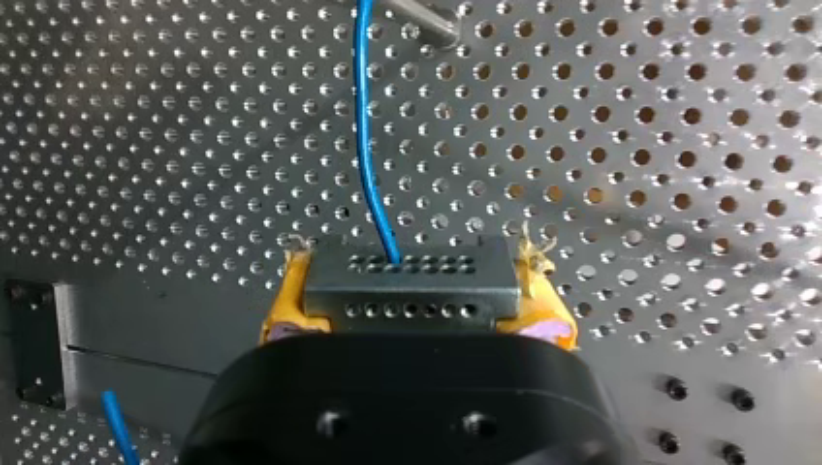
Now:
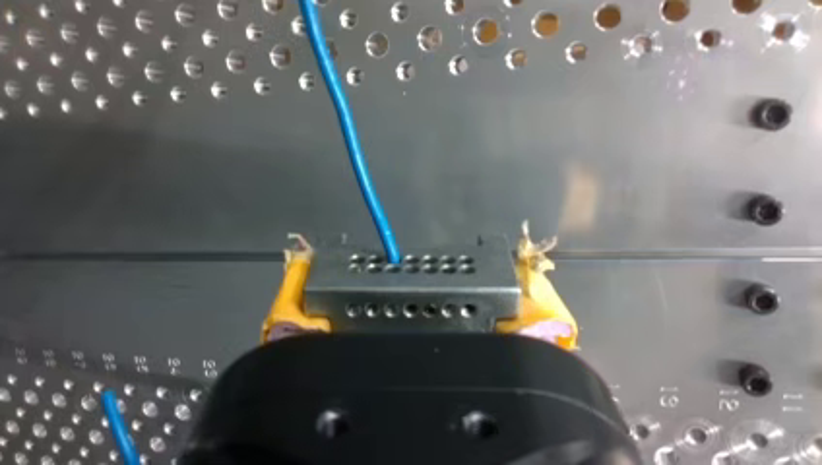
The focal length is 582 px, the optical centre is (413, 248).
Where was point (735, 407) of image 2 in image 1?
out of view
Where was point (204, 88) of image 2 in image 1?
hidden
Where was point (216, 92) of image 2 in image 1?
hidden
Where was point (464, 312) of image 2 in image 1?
moved
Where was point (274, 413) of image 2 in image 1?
on the gripper
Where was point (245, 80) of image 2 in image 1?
hidden
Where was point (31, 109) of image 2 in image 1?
[186, 272]
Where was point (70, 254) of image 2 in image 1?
[195, 373]
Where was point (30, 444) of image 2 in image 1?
out of view
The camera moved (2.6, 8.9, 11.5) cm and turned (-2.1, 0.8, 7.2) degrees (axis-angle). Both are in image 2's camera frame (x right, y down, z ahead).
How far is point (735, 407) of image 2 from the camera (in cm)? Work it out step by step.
In image 1: out of view, so can't triangulate
Depth: about 23.2 cm
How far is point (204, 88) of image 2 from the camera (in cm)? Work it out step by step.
In image 1: hidden, so can't triangulate
Depth: about 25.2 cm
